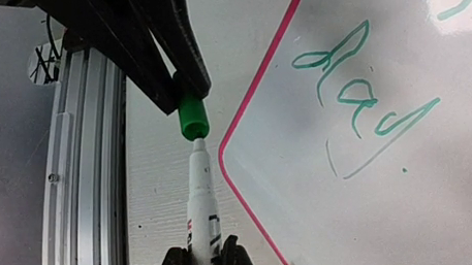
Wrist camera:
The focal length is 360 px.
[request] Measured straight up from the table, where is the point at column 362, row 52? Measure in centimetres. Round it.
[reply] ~17cm.
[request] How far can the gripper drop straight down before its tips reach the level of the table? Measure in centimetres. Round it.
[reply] ~23cm.
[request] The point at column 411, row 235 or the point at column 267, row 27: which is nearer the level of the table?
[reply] The point at column 267, row 27.
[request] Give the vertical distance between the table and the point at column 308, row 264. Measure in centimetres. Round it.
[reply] ~4cm.
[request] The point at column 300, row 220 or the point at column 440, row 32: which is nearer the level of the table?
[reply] The point at column 300, row 220.
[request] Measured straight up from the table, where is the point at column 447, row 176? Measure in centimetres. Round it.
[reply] ~16cm.
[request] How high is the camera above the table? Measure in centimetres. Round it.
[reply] ~33cm.
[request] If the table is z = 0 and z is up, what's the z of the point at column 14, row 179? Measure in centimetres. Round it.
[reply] ~0cm.
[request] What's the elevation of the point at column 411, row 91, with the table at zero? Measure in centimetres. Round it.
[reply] ~17cm.
